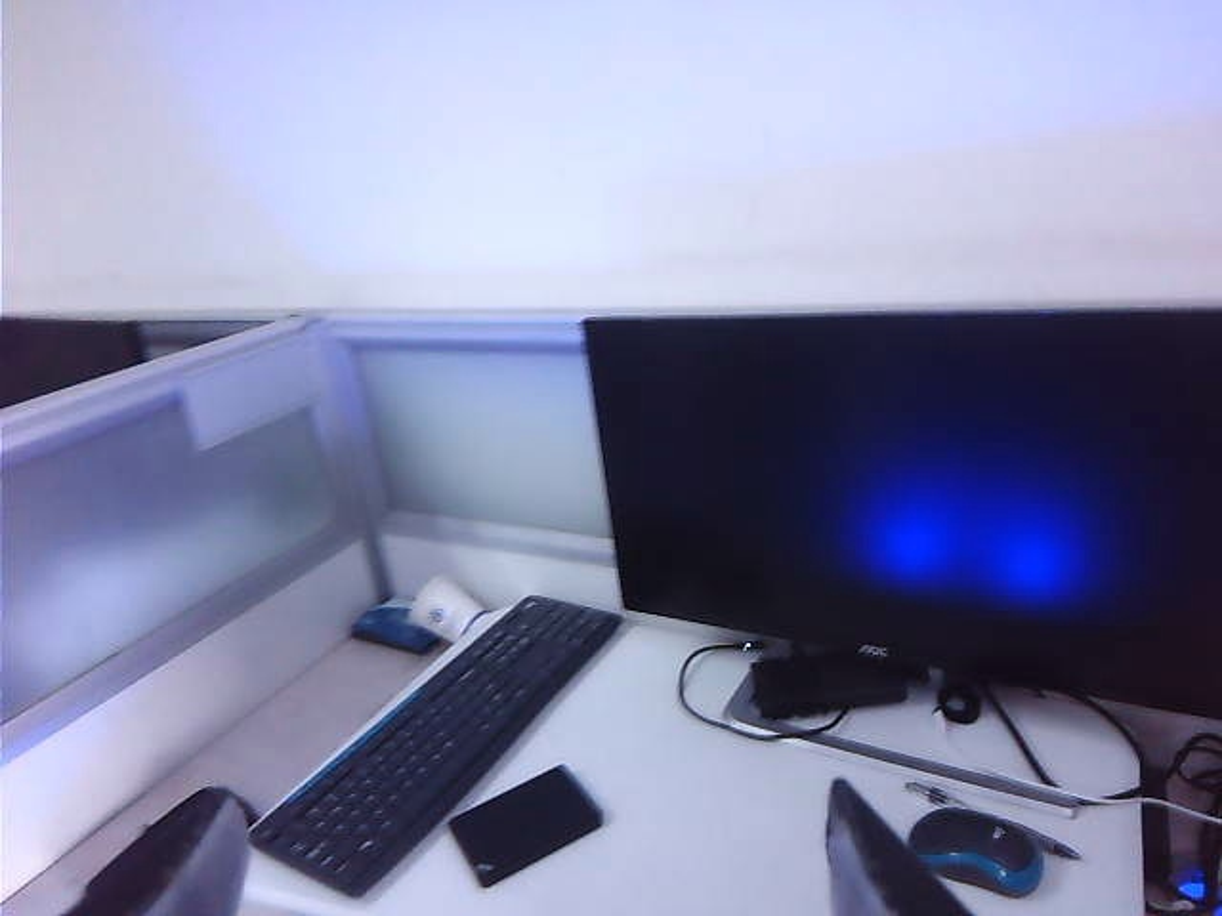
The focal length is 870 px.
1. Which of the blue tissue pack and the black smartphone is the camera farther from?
Of the pair the blue tissue pack and the black smartphone, the one farther out is the blue tissue pack.
